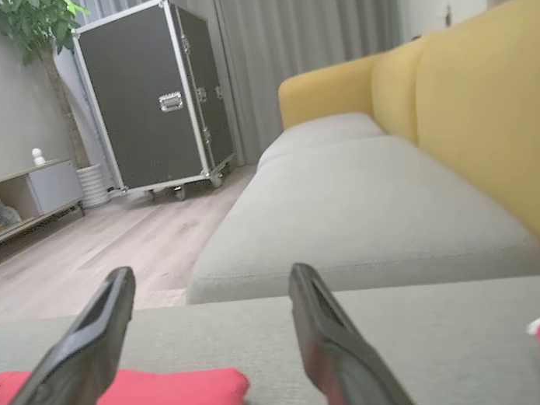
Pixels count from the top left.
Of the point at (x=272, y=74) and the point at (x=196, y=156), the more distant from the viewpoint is the point at (x=272, y=74).
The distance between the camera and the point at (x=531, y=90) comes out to 66cm.
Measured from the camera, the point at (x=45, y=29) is 298cm away.
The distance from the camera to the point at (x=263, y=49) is 354cm.
